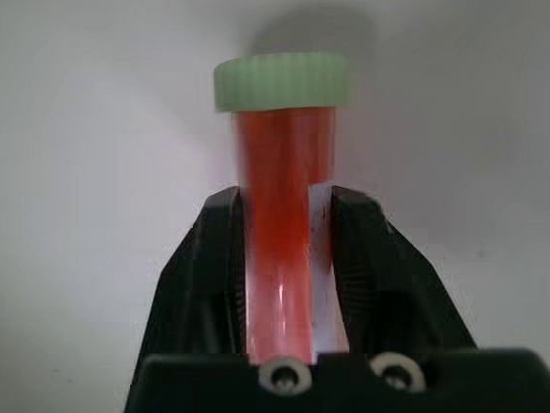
Tell me how wide the green cap is. Use millimetres. Answer in a sentence.
For the green cap, the width is 11 mm.
How long is the green cap, as best you can tell (millimetres)? Answer in a sentence.
In real life, the green cap is about 30 mm long.
